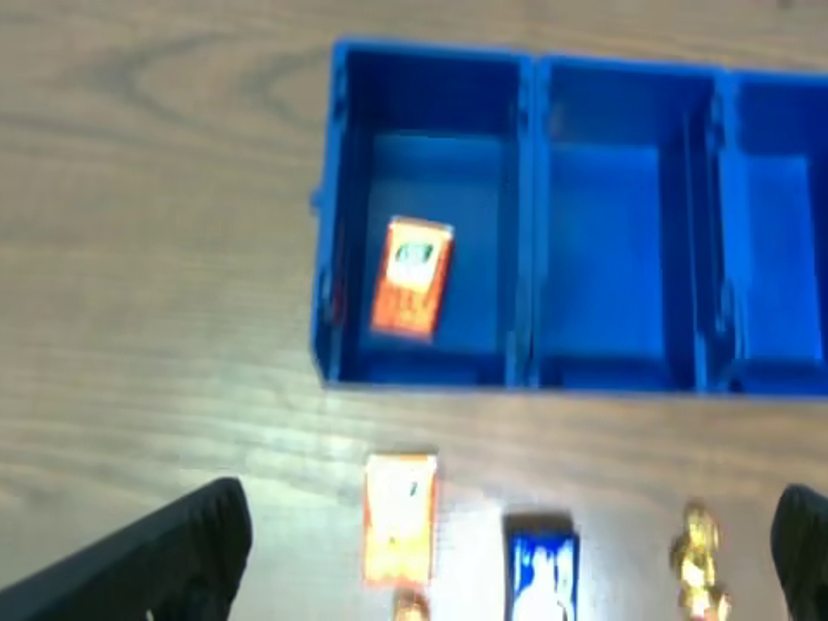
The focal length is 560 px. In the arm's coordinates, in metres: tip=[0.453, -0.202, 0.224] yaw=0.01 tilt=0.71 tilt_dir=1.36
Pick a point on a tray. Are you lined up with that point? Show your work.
Tray: pixel (623, 64)
Going straight down, the gripper lands at: (447, 460)
Offset right in the image ~ 0.074 m
Offset up in the image ~ 0.195 m
Image right, in the arm's axes = (cos(yaw), sin(yaw)) = (cos(0.01), sin(0.01)) = (1.000, 0.010)
Image up, in the arm's axes = (-sin(yaw), cos(yaw)) = (-0.010, 1.000)
Move = offset right * image right + offset up * image up = 0.074 * (1.000, 0.010) + 0.195 * (-0.010, 1.000) = (0.072, 0.196) m
Target = tip + move = (0.453, -0.202) + (0.072, 0.196) = (0.525, -0.006) m
Length of the move = sqrt(0.072**2 + 0.196**2) = 0.209 m
Lined up (within 0.02 m)? 0.209 >= 0.02, so no
